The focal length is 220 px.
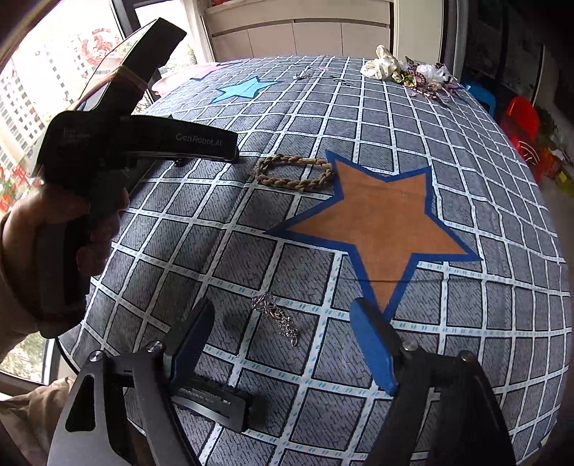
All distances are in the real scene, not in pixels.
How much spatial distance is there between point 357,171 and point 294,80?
27.4 cm

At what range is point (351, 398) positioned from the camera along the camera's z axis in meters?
0.096

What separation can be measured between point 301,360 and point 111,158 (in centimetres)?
14.9

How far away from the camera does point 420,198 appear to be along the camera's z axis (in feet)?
0.505

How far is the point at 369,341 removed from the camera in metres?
0.083

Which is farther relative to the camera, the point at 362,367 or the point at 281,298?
the point at 281,298

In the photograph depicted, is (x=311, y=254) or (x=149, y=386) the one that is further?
(x=311, y=254)

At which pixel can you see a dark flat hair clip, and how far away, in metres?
(218,403), 0.097 metres

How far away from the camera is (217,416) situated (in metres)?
0.093

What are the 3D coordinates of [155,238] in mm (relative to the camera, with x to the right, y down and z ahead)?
(-109, -5, 170)

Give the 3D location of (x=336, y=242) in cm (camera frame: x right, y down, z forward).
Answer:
(3.7, -0.1, 14.5)

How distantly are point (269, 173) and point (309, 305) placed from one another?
11.9 cm

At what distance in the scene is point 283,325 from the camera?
0.123m

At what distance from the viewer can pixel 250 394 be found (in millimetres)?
104

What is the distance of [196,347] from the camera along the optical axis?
8.4 centimetres

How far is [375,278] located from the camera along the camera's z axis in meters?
0.128

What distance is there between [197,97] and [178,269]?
1.231 feet

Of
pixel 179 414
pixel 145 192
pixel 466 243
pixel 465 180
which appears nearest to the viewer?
pixel 179 414
